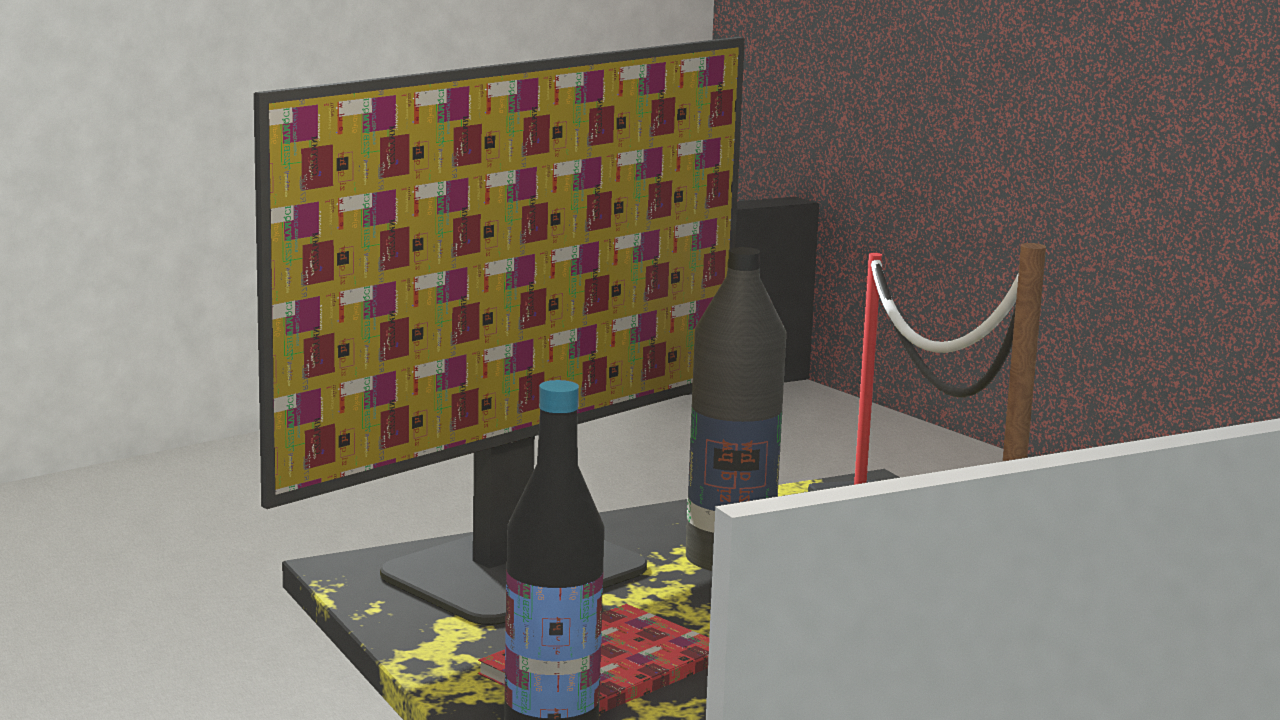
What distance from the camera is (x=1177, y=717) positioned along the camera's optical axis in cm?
148.6

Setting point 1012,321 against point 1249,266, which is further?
point 1249,266

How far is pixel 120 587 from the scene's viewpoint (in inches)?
153.80

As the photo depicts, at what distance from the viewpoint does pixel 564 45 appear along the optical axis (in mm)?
5053

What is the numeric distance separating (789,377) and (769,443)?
3175 millimetres

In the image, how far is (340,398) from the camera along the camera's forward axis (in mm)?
1874

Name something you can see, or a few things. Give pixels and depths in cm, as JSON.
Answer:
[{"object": "bottle", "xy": [734, 402], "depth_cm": 205.0}]

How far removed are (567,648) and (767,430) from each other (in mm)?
455

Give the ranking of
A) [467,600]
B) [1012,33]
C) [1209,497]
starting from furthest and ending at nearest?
[1012,33] > [467,600] > [1209,497]

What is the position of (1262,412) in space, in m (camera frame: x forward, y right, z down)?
(4.269, 1.228, 0.104)

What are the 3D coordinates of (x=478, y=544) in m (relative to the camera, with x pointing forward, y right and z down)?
(2.070, -0.154, 0.177)

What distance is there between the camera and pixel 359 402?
74.41 inches

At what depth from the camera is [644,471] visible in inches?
180.91

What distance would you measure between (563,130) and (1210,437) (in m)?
0.76

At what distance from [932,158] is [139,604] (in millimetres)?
2041

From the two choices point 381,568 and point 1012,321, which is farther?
point 381,568

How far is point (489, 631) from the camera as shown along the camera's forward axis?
1.95 meters

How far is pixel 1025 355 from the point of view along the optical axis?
184.9 centimetres
